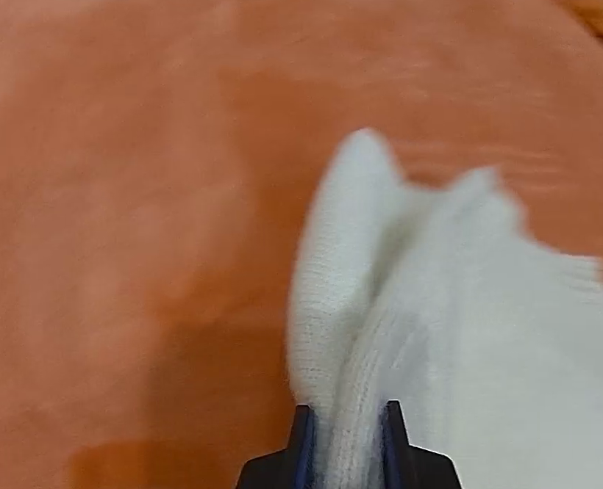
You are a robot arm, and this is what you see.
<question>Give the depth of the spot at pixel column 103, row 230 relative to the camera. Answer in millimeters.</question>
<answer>186</answer>
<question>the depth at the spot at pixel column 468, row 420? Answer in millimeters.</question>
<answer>168</answer>
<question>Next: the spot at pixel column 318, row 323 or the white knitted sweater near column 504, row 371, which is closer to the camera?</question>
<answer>spot at pixel column 318, row 323</answer>
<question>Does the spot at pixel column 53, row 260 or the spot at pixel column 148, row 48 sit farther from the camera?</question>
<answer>spot at pixel column 148, row 48</answer>
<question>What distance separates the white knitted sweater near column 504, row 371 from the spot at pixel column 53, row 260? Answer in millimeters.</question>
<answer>205</answer>
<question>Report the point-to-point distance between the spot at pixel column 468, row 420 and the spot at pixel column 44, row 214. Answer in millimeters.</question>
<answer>205</answer>
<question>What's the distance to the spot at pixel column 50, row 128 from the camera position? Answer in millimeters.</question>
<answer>204</answer>
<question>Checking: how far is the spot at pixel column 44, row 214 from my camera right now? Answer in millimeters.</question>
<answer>181</answer>
